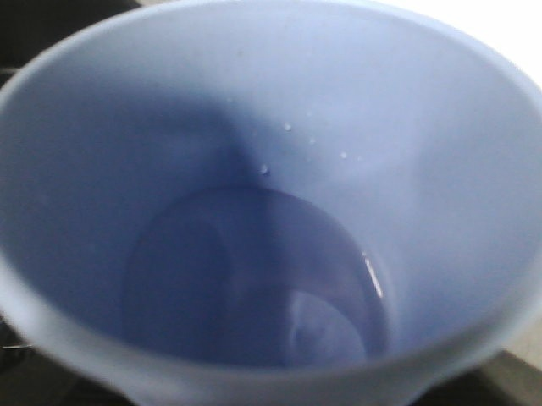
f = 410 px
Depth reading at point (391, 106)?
approximately 10.7 centimeters
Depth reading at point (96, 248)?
approximately 10.3 centimeters
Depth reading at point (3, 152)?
approximately 7.3 centimeters
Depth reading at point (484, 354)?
approximately 6.6 centimeters
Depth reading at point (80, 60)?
approximately 8.9 centimeters
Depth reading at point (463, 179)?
approximately 9.5 centimeters
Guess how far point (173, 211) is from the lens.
approximately 12.9 centimeters
